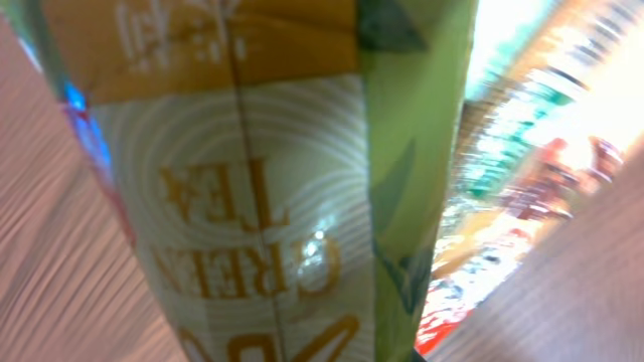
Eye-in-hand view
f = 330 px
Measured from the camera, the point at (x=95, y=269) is 0.248 m away.
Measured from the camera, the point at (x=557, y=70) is 0.165 m away.
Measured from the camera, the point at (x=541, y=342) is 0.265 m away.
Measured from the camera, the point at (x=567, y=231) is 0.238 m away.
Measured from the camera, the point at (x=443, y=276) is 0.199 m away.
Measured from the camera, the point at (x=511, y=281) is 0.250 m away.
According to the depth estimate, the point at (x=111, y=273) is 0.248 m from the camera.
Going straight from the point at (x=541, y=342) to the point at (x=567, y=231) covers 0.099 m.
